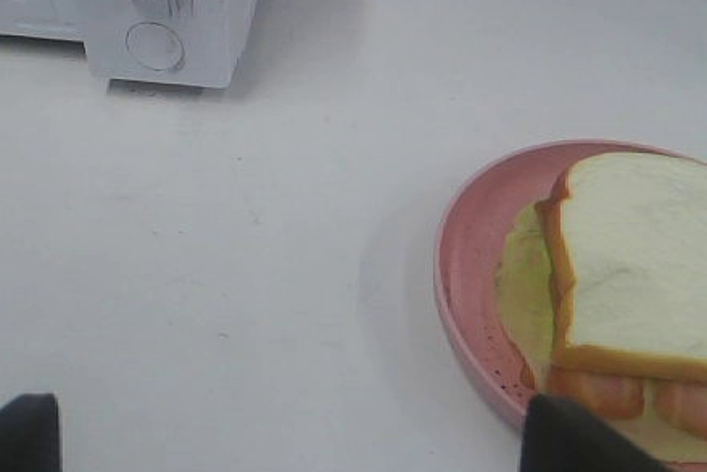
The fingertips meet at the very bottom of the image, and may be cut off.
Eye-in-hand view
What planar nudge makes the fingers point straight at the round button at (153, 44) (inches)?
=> 3in to the left and 0in up
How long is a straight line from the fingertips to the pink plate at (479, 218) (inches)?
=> ~14in
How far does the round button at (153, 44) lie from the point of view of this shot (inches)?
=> ~20in
